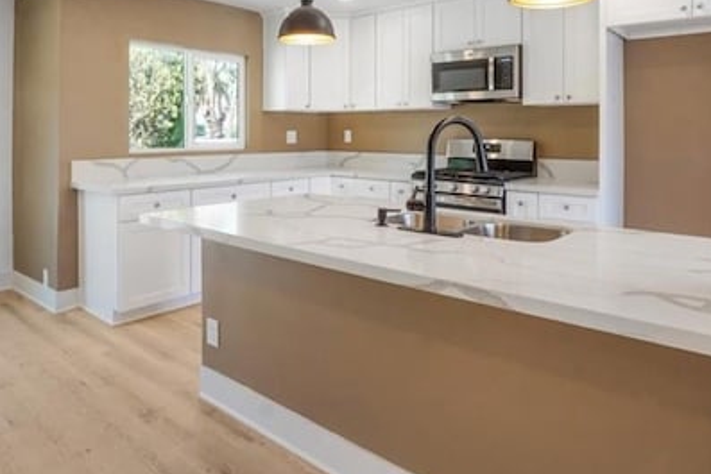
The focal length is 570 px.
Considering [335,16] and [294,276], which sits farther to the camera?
[335,16]

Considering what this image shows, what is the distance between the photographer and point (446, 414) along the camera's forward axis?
191cm

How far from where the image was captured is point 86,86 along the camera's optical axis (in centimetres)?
407

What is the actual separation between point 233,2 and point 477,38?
2.13 m

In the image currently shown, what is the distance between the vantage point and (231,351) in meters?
2.66

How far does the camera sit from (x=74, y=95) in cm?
400

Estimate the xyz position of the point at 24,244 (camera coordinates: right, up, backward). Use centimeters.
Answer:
(-265, -5, -449)

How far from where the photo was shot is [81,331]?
3.76 meters

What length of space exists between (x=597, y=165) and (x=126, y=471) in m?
3.68

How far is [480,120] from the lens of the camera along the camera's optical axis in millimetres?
4902

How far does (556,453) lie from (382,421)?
622 millimetres

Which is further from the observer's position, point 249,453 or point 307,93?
point 307,93

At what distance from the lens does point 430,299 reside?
189 cm

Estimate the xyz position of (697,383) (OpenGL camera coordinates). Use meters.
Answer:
(0.80, -0.34, -1.43)

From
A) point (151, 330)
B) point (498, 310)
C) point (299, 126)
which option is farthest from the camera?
point (299, 126)

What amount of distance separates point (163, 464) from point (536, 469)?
142 centimetres

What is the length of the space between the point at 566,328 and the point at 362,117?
4470 mm

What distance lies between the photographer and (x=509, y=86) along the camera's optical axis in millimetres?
4255

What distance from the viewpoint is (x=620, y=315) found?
124 cm

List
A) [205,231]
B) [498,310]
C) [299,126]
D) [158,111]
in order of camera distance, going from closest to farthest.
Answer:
1. [498,310]
2. [205,231]
3. [158,111]
4. [299,126]

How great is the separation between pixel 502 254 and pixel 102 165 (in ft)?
11.4

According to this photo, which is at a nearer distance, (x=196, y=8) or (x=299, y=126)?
(x=196, y=8)

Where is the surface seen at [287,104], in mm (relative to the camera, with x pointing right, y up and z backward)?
(-637, 1240, -5218)
